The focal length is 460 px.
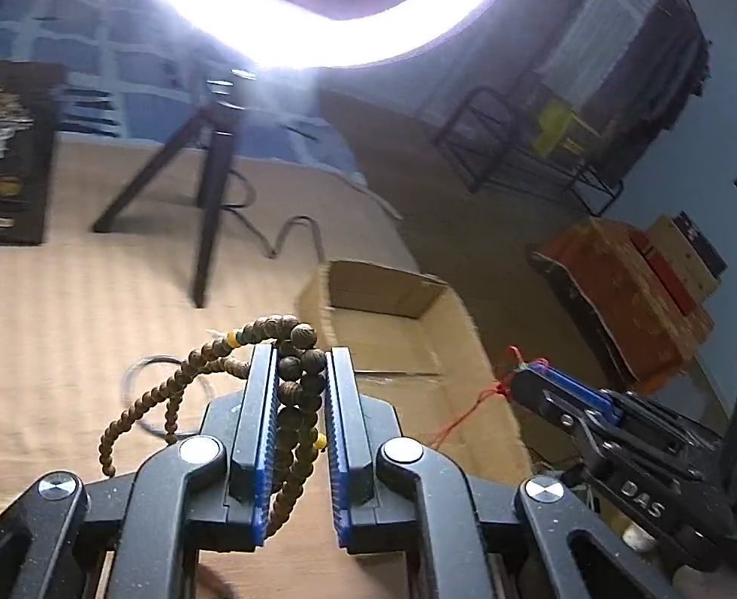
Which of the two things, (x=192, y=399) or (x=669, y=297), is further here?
(x=669, y=297)

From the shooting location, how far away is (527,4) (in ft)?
6.001

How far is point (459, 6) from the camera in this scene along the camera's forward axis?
288 millimetres

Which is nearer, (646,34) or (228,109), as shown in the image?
(228,109)

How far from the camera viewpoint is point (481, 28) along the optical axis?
1.874 meters

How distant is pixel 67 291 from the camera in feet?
1.048

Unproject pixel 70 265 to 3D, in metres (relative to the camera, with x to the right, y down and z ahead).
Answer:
(-0.251, -0.023, 0.335)

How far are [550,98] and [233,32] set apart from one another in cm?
212.2

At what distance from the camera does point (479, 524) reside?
0.074 m

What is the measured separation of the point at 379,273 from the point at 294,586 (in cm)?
30.3

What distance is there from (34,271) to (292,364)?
1.041 feet

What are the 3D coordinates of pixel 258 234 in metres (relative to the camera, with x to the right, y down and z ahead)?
(-0.120, -0.071, 0.496)

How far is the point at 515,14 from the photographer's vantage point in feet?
6.099

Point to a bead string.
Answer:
(296, 391)

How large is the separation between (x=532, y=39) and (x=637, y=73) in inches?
23.00

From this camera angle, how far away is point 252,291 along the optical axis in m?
0.443

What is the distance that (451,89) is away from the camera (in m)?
2.126

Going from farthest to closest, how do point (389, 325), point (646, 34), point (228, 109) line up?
point (646, 34) → point (389, 325) → point (228, 109)
